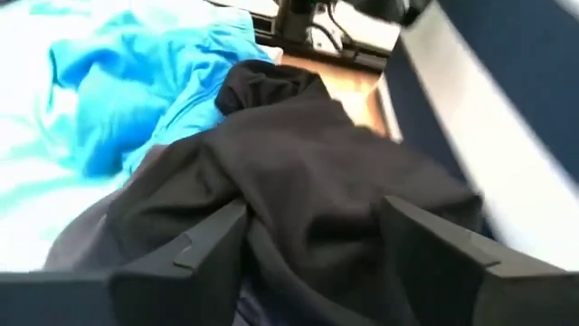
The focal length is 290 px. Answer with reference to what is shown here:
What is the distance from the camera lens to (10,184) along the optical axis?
241 millimetres

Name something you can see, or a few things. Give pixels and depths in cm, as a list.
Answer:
- black garment (298, 154): 14.3 cm

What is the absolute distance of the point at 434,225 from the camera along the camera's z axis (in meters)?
0.078

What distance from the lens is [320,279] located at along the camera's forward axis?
0.373 feet

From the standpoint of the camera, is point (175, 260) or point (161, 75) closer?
point (175, 260)

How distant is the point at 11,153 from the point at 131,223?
217 mm

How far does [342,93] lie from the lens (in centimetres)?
44.3

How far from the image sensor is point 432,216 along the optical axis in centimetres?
8.5

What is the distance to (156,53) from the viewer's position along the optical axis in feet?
0.882

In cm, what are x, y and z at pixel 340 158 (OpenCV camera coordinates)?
(2.6, -0.3, 15.0)

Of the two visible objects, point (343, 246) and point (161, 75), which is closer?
point (343, 246)

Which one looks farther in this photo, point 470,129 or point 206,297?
point 470,129

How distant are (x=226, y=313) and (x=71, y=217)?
8.89 inches

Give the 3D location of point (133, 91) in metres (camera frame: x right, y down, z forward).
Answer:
(-0.138, -0.064, 0.257)

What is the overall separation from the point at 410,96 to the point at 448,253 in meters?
0.318

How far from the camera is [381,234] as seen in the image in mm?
111

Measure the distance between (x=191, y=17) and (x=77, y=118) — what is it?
0.206 m

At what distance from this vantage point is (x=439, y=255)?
0.237 ft
